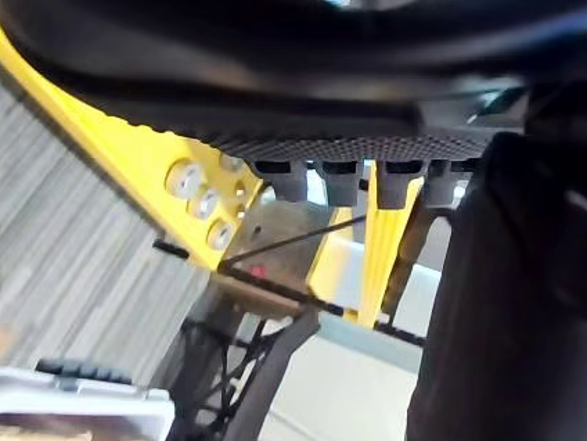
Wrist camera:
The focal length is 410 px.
Input: Please tell me the depth of point [54, 162] as seen from the camera. I need it in centimetres.
Output: about 109.9 cm
Input: What's the distance between point [147, 226] and point [464, 122] in centimetres?
Output: about 157.3 cm
Input: What margin of depth does point [147, 226] have over point [168, 157] in centimetres?
Output: about 46.8 cm
Input: checking depth order, point [14, 303] or point [460, 364] nearer the camera?
Output: point [460, 364]
Input: distance between point [14, 303] and point [460, 364] in centimetres?
Output: about 128.7 cm
Input: Tell me the distance from the camera to point [464, 122]. I need it in centimetres.
Output: about 5.8 cm
Input: What distance is point [80, 204] from the camera at in centimetres?
Output: about 122.3 cm
Input: What's the as-the-crow-flies distance from point [168, 157] to point [54, 162] in centimetres?
Output: about 25.7 cm
